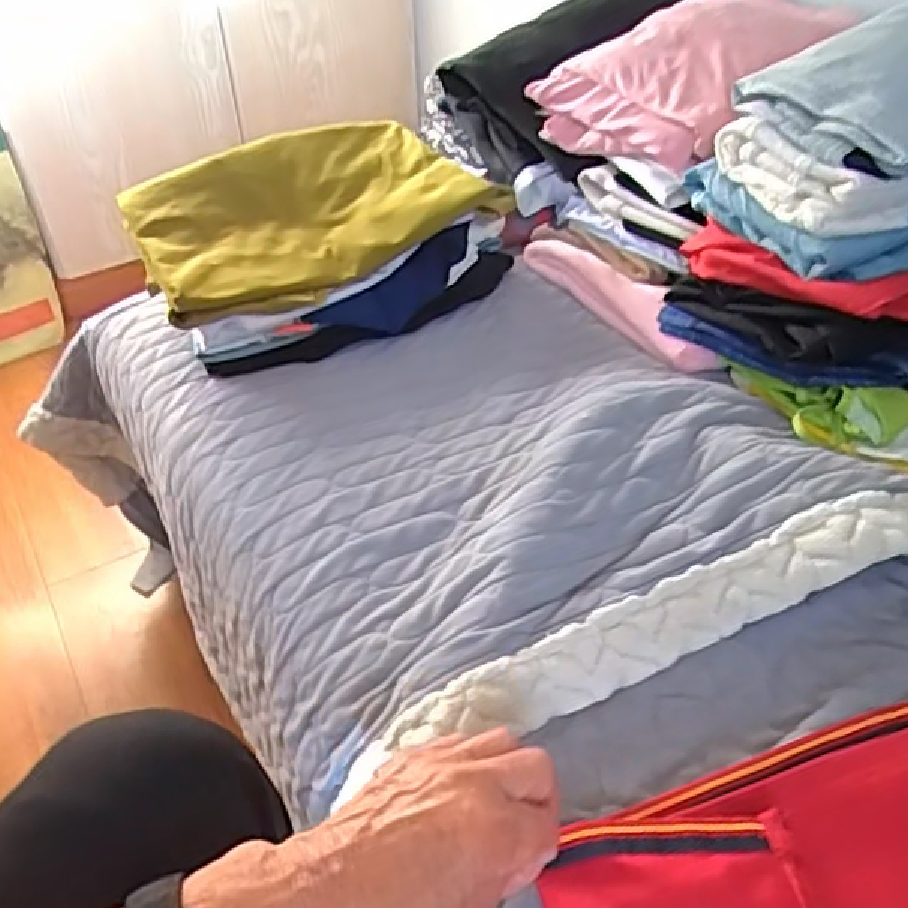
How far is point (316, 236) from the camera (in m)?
0.78
